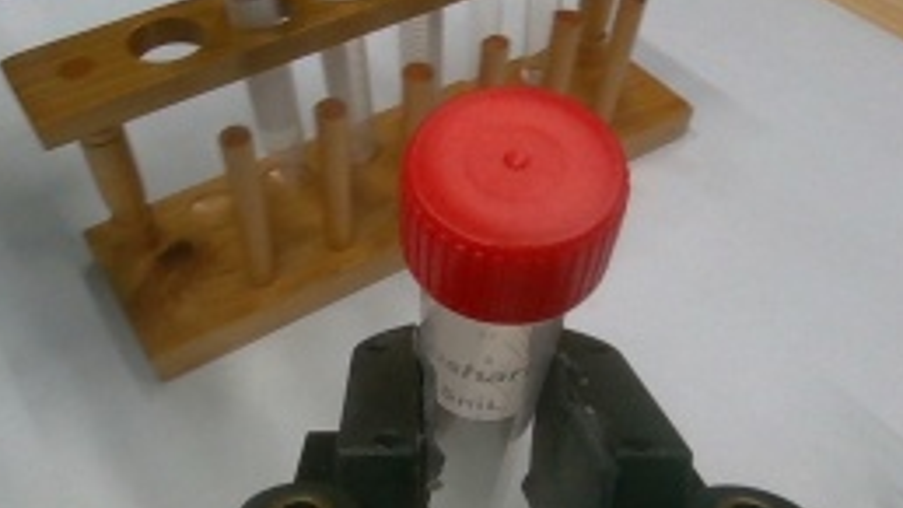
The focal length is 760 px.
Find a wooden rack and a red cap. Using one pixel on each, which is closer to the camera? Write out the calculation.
Wooden rack: at (232, 257), depth ~ 26.6 cm
Red cap: at (516, 162), depth ~ 5.4 cm
Comparison: 5.4 < 26.6
Closer: red cap
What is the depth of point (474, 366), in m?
0.079
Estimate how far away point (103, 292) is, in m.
0.276
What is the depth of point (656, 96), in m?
0.319
